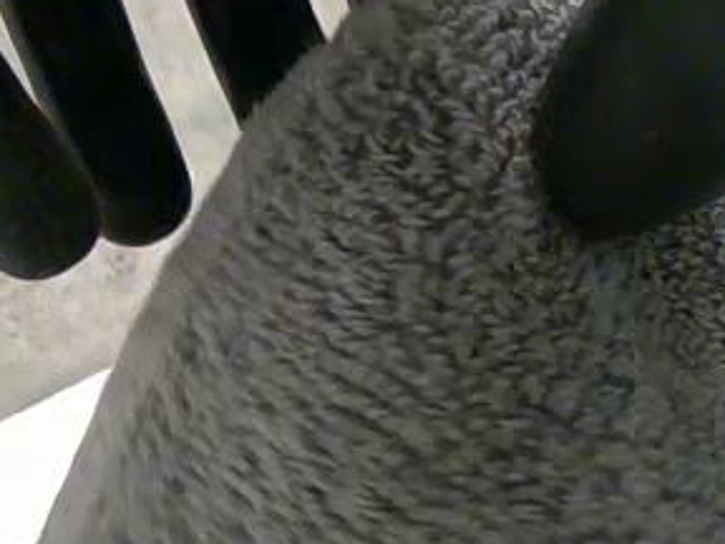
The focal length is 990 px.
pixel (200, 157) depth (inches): 32.5
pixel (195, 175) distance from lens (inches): 32.4
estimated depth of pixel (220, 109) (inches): 32.9
